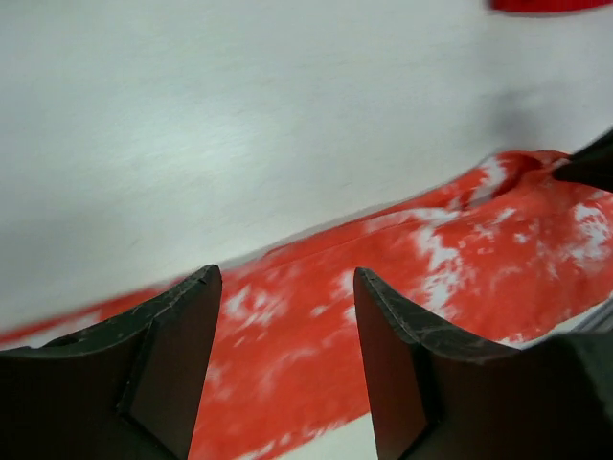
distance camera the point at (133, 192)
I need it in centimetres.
Approximately 24.4 centimetres
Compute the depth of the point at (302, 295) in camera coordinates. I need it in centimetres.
Approximately 29.1 centimetres
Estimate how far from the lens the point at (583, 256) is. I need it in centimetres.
Approximately 48.7 centimetres
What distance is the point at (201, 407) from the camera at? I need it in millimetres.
Approximately 266 millimetres
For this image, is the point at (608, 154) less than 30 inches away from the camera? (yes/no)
Yes
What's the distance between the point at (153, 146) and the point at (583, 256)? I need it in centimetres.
Approximately 53.4 centimetres
